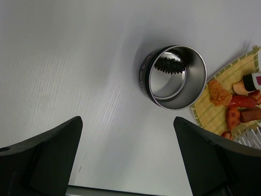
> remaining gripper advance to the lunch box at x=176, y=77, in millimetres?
~180 millimetres
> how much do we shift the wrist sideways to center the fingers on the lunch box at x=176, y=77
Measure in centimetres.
right 9.9 centimetres
